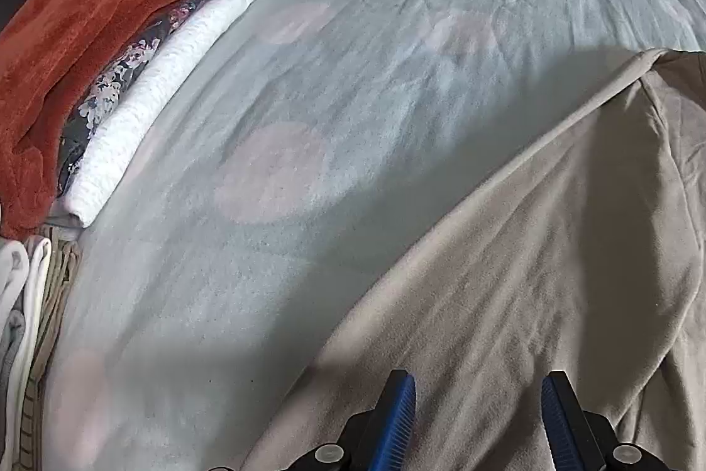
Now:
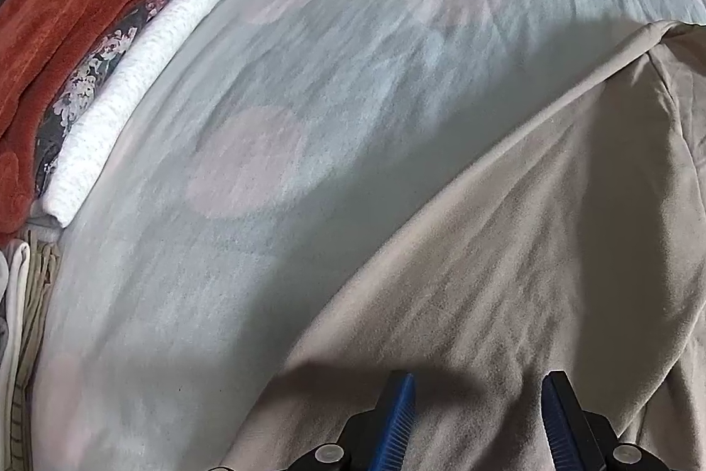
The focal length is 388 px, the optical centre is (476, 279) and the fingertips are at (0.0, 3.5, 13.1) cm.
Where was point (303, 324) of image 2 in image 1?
[337, 318]
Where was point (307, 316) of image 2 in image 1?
[340, 311]
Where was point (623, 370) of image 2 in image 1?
[622, 358]
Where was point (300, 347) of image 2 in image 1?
[334, 338]
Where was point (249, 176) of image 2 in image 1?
[277, 186]
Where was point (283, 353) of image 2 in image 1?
[317, 344]
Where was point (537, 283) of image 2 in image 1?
[544, 284]
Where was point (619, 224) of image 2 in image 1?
[615, 233]
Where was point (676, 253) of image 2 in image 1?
[666, 257]
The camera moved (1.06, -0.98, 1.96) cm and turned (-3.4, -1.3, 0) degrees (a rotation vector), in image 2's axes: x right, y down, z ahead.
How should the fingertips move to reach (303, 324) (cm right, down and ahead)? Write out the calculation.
In image 1: (337, 318)
Lens distortion: too large to triangulate
Depth ≈ 14.2 cm
Right of the camera ≈ -6.9 cm
Down from the camera ≈ 1.8 cm
Offset = (right, down, depth) - fingertips = (-6.9, 1.8, 14.2) - (0.0, 3.5, 13.1) = (-6.9, -1.7, 1.1) cm
Between the fingers? no
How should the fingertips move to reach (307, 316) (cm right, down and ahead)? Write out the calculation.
In image 1: (340, 311)
Lens distortion: too large to triangulate
Depth ≈ 14.3 cm
Right of the camera ≈ -6.7 cm
Down from the camera ≈ 1.5 cm
Offset = (right, down, depth) - fingertips = (-6.7, 1.5, 14.3) - (0.0, 3.5, 13.1) = (-6.7, -2.0, 1.2) cm
Between the fingers? no
